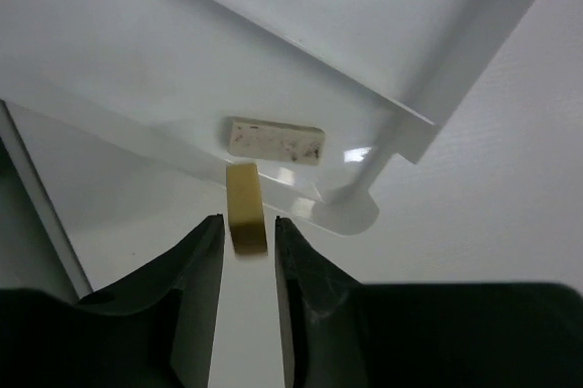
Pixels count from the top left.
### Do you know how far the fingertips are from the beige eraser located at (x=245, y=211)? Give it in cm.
1.1 cm in a straight line.

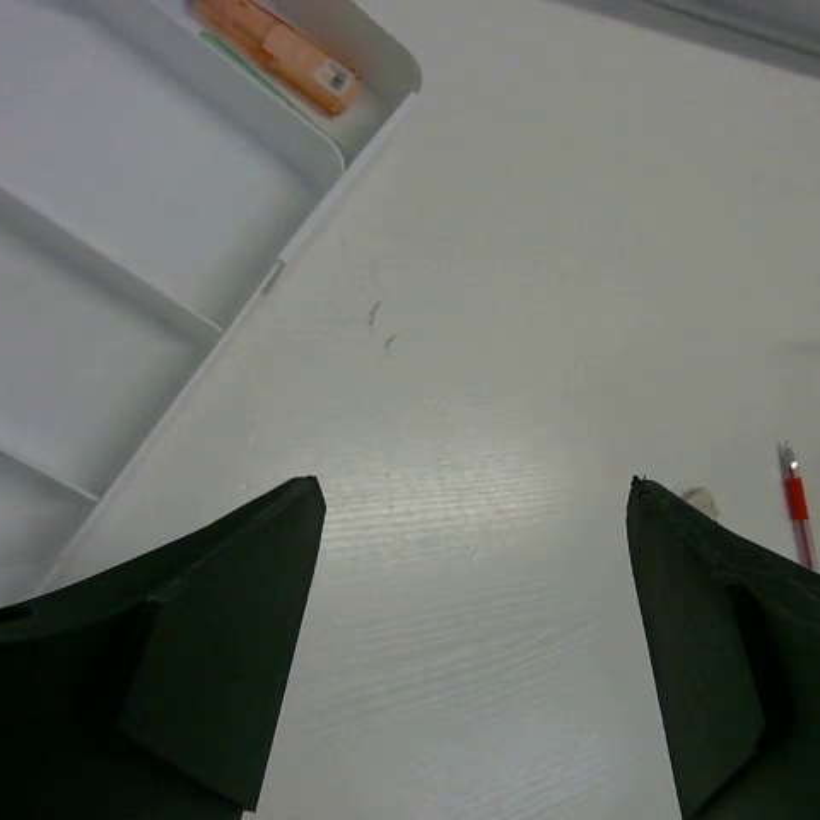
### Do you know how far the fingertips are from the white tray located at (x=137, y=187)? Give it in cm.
24.3 cm in a straight line.

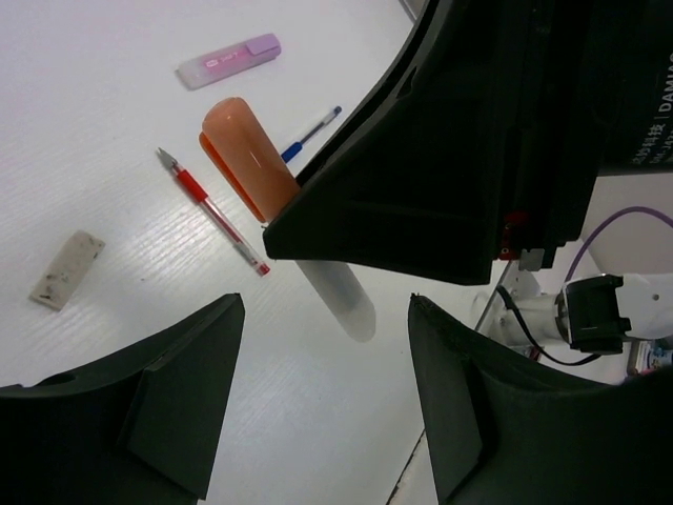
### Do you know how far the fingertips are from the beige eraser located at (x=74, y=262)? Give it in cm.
22.2 cm in a straight line.

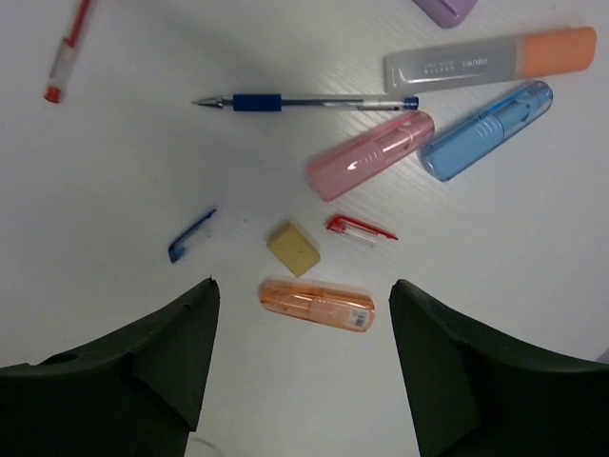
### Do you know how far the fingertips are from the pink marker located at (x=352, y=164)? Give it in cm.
11.4 cm in a straight line.

